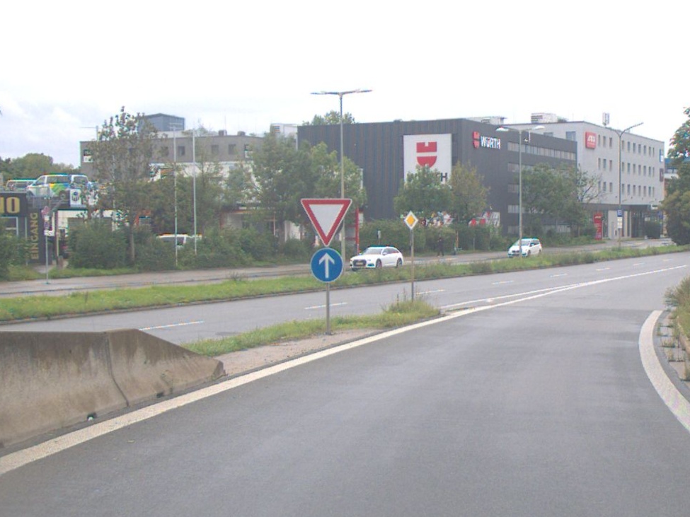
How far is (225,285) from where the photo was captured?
4638cm

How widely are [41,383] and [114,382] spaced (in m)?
1.61

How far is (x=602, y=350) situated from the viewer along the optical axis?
22015 mm

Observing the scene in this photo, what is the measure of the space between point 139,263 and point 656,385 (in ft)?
173

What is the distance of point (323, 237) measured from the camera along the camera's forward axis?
26.3 m

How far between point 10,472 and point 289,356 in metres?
11.7

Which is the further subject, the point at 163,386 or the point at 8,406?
the point at 163,386

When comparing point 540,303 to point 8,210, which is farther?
point 8,210

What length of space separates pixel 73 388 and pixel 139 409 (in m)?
1.19

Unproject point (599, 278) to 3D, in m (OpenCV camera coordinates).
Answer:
(13.06, 0.95, 57.81)

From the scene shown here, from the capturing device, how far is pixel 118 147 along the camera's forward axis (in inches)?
2703

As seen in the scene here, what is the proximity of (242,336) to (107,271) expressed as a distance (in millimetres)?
38963

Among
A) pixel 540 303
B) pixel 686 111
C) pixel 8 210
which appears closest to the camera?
pixel 686 111

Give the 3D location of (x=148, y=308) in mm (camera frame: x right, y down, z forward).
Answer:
(-6193, 1521, 37352)

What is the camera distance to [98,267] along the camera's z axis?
6428cm

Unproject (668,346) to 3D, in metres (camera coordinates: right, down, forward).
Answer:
(6.69, 1.74, 23.11)

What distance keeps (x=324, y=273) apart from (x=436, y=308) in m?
8.41

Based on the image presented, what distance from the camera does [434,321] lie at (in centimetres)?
3052

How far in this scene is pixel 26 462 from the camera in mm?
9239

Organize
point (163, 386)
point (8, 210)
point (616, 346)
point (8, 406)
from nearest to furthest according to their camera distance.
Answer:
point (8, 406)
point (163, 386)
point (616, 346)
point (8, 210)

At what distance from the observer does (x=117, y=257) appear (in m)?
64.6

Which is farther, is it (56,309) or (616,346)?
(56,309)

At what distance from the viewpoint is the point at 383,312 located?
2937 centimetres
